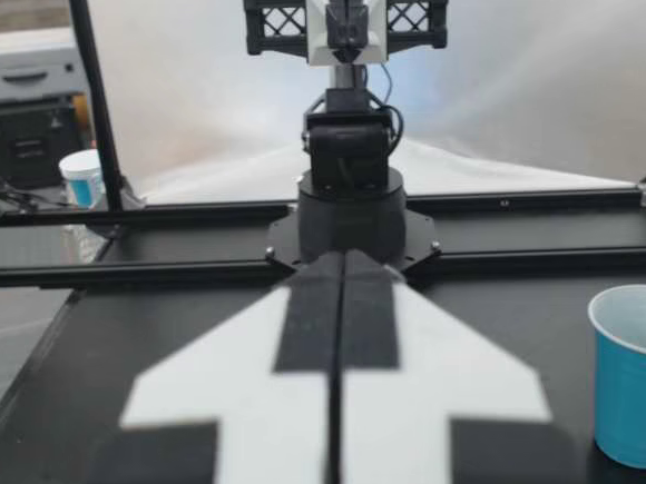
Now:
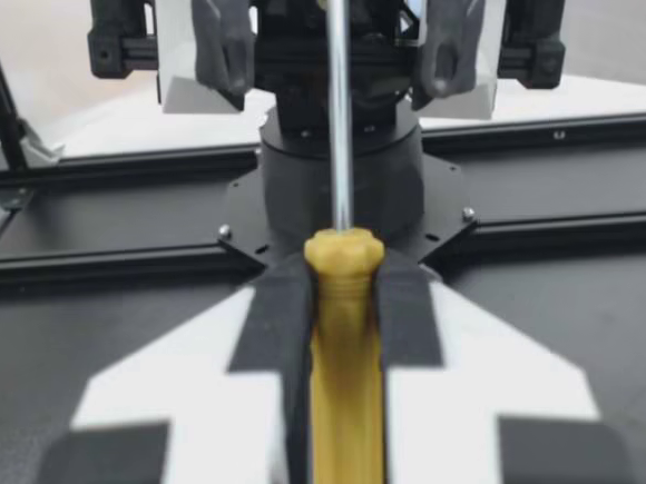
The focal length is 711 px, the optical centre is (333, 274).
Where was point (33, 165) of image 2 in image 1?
[127, 208]
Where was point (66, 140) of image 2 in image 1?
[150, 193]
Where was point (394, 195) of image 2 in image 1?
[385, 229]
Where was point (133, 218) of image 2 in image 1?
[201, 245]
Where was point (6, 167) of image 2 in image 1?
[107, 209]
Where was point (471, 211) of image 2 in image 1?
[437, 244]
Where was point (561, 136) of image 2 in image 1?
[506, 203]
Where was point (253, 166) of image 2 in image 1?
[286, 214]
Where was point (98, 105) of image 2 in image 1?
[174, 169]
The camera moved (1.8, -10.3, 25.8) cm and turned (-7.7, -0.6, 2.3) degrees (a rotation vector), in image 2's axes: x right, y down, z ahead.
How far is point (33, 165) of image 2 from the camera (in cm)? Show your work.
Same point in image 1: (127, 208)
Lens distortion: small
Corrected for the turn = (127, 208) rotated by (7.7, 0.6, -2.3) degrees = (126, 119)
Shift in x = 126 - 33 = 93 px
Pixels from centre = 126 - 333 = -207 px
Depth = (focal length * move right - pixels from centre * move ahead) / shift = (711 * 1.8 - (-207) * 25.8) / 93 = (1279.8 - (-5340.6)) / 93 = 6620.4 / 93 = 71.2 cm
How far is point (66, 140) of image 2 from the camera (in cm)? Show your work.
Same point in image 1: (150, 193)
Lens distortion: small
Corrected for the turn = (150, 193) rotated by (7.7, 0.6, -2.3) degrees = (149, 102)
Shift in x = 149 - 66 = 83 px
Pixels from centre = 149 - 333 = -184 px
Depth = (focal length * move right - pixels from centre * move ahead) / shift = (711 * 1.8 - (-184) * 25.8) / 83 = (1279.8 - (-4747.2)) / 83 = 6027 / 83 = 72.6 cm
